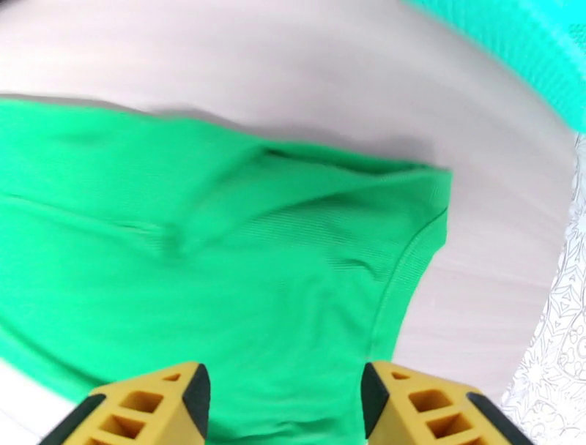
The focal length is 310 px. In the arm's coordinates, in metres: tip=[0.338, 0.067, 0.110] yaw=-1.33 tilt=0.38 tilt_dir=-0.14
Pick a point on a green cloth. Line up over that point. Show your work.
Green cloth: pixel (220, 271)
Spot straight below the gripper: (269, 284)
Error right in the image ≈ -0.031 m
Error up in the image ≈ 0.010 m
Image right, in the arm's axes = (cos(yaw), sin(yaw)) = (cos(-1.33), sin(-1.33)) = (0.238, -0.971)
Image up, in the arm's axes = (-sin(yaw), cos(yaw)) = (0.971, 0.238)
Move = error right × image right + error up × image up = -0.031 × (0.238, -0.971) + 0.010 × (0.971, 0.238) = (0.002, 0.032) m
New position = tip + move = (0.338, 0.067) + (0.002, 0.032) = (0.340, 0.099) m
Distance to move = √(0.002² + 0.032²) = 0.032 m
Lined up already (within 0.02 m)? 0.032 ≥ 0.02, so no
